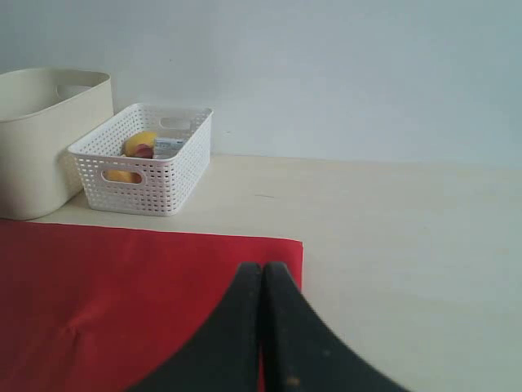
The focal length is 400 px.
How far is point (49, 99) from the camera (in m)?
0.695
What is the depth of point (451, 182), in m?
0.641
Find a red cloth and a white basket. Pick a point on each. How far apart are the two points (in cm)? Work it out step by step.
Red cloth: pixel (100, 302), depth ≈ 39.9 cm
White basket: pixel (169, 180), depth ≈ 51.7 cm
Gap across the image ≈ 12.7 cm
Depth gap = 51.7 − 39.9 = 11.8 cm
Straight-line distance = √(gap across the image² + depth gap²) = √(12.7² + 11.8²) = 17.3 cm
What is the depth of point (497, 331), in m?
0.384
